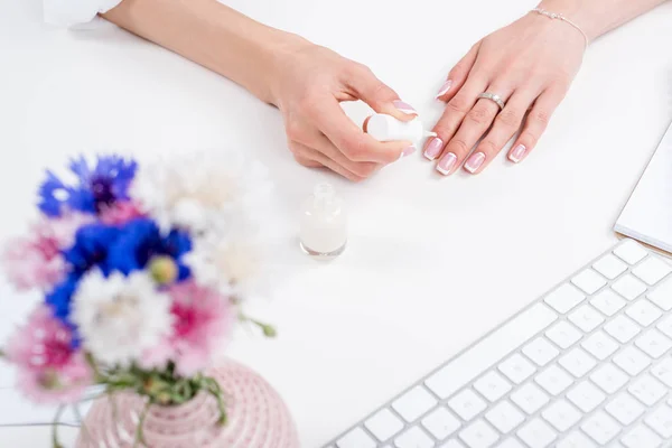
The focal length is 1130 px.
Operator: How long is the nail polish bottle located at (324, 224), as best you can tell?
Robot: 4.7cm.
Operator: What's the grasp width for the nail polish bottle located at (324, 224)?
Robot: 2.8cm or so.
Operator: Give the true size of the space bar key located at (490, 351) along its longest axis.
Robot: around 8.4cm
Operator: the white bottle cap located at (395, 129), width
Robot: About 1.3cm.
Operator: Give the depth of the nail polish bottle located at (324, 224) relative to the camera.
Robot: It's roughly 69.3cm from the lens.
